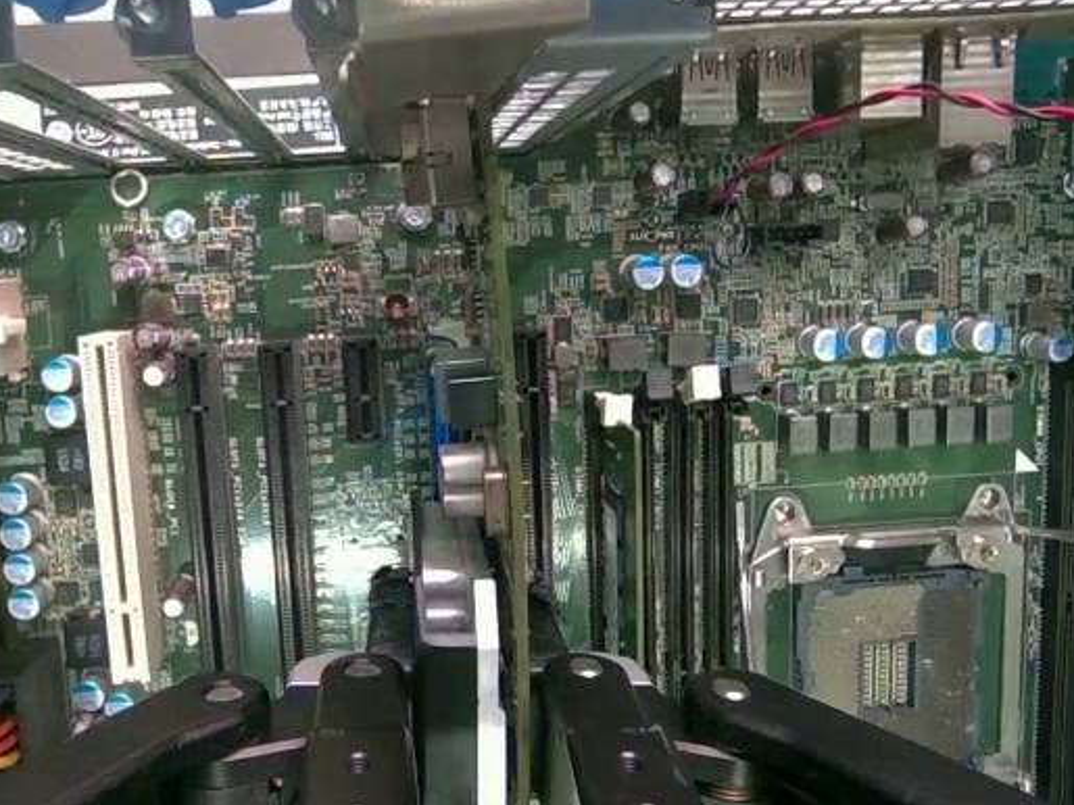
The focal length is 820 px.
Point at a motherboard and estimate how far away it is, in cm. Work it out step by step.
Pixel: (780, 391)
Edges: (33, 360), (1046, 458)
Apparent size = √((1046 - 33)² + (458 - 360)²) = 1018 px
Physical size ≈ 26.5 cm
Distance = focal length · physical size / apparent size = 820 · 26.5 / 1018 = 21.3 cm
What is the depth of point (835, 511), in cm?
21.6
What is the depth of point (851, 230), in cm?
20.8
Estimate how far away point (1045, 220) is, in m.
0.210
